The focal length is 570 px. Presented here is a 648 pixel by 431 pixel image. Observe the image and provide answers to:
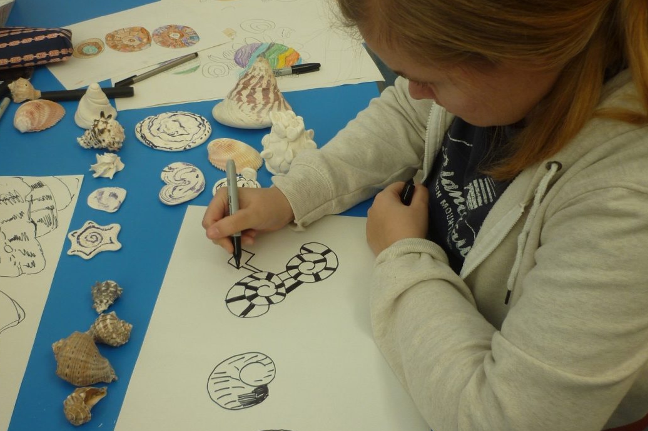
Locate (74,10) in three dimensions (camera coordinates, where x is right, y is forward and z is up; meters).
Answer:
(-0.53, 1.21, 0.44)

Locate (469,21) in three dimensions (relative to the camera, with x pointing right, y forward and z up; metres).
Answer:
(0.12, 0.47, 0.16)

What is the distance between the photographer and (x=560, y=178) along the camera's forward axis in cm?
55

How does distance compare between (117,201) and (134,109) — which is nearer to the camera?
(117,201)

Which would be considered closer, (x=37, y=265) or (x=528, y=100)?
(x=528, y=100)

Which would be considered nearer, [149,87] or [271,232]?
[271,232]

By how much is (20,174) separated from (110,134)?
14 centimetres

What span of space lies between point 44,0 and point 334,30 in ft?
2.13

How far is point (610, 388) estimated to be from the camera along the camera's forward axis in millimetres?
501

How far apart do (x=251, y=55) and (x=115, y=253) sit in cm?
51

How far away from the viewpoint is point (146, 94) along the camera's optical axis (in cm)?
101

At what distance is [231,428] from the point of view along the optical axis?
1.98 ft

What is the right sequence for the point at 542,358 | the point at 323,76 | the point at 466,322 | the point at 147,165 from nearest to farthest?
the point at 542,358, the point at 466,322, the point at 147,165, the point at 323,76

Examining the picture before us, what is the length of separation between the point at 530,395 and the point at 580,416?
46 millimetres

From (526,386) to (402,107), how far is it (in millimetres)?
502

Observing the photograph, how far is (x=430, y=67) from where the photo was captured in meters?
0.54

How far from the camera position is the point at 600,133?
52 centimetres

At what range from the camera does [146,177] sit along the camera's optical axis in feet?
2.85

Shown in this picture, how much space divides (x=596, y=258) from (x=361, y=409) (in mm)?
289

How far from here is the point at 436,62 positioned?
0.53m

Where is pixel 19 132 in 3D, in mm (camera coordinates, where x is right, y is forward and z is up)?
(-499, 930, 136)

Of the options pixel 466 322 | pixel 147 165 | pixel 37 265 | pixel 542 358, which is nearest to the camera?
pixel 542 358

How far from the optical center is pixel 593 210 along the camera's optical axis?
0.50 m
